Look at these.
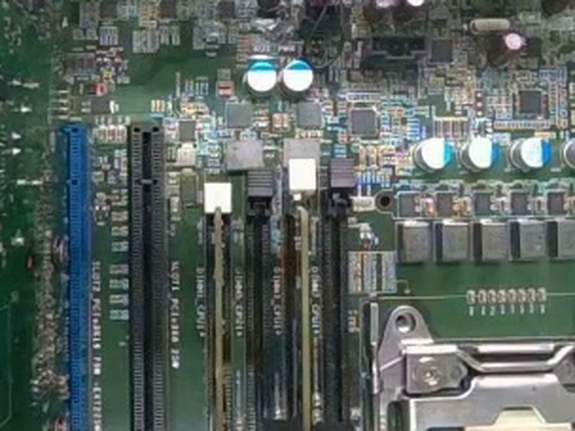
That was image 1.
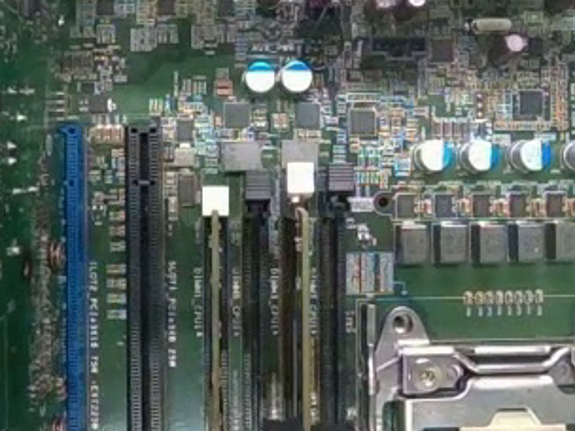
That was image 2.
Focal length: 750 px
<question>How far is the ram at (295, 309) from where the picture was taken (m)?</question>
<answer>0.199 m</answer>
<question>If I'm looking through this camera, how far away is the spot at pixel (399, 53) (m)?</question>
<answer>0.191 m</answer>
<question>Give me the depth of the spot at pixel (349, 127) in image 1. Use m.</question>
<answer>0.202 m</answer>
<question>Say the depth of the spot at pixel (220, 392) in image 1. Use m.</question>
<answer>0.196 m</answer>
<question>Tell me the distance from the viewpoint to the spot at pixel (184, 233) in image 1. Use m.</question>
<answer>0.199 m</answer>
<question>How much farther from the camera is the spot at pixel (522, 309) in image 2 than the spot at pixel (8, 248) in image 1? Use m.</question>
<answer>0.070 m</answer>
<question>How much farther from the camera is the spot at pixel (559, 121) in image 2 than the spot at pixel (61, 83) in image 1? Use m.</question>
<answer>0.027 m</answer>
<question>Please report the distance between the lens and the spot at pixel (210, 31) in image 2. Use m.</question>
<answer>0.197 m</answer>
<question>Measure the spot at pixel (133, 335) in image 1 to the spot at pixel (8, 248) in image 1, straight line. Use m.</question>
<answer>0.065 m</answer>
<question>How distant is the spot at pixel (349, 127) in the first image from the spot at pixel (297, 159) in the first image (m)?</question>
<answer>0.026 m</answer>
